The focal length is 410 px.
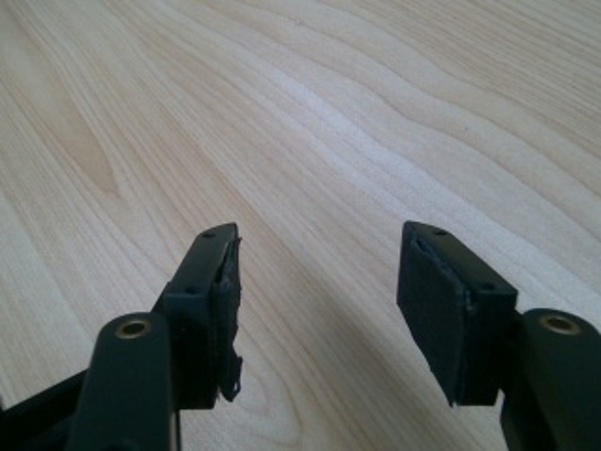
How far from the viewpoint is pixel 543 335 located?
0.212 feet

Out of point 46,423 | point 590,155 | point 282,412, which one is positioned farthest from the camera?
point 590,155

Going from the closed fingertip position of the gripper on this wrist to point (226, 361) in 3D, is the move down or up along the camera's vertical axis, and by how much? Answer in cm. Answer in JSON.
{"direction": "down", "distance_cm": 1.9}

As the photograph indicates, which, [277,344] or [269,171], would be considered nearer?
[277,344]

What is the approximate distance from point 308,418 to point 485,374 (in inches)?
2.78

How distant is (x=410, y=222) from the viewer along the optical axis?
3.84 inches

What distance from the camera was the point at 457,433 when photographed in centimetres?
12.1

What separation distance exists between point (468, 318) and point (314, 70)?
13.8 centimetres

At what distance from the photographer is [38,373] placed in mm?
142

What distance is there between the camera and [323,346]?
0.134 m

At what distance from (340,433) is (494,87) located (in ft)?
0.458

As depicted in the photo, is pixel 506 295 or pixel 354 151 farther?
pixel 354 151

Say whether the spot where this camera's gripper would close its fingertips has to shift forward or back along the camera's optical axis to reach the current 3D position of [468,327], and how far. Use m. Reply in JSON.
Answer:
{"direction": "back", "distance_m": 0.043}

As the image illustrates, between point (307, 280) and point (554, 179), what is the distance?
0.094m

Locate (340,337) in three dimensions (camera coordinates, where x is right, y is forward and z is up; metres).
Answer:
(0.013, 0.135, -0.037)

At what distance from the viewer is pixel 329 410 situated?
12.7 cm

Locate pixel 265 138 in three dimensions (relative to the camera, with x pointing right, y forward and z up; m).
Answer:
(-0.014, 0.167, 0.036)

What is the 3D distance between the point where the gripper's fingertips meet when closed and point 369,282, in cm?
3.6

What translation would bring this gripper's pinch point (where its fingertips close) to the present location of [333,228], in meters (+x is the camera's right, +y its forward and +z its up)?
(0.007, 0.037, 0.005)

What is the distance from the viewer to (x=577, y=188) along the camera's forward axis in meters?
0.144

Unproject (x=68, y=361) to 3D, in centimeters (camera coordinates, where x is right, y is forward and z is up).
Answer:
(-8.3, 14.2, -4.9)

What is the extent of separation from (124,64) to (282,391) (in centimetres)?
16.5

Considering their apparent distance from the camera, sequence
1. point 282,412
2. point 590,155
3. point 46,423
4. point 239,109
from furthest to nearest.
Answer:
point 239,109, point 590,155, point 282,412, point 46,423

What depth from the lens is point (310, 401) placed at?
5.06 inches

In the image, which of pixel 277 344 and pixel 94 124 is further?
pixel 94 124

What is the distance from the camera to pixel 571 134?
152 millimetres

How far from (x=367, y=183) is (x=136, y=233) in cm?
9.2
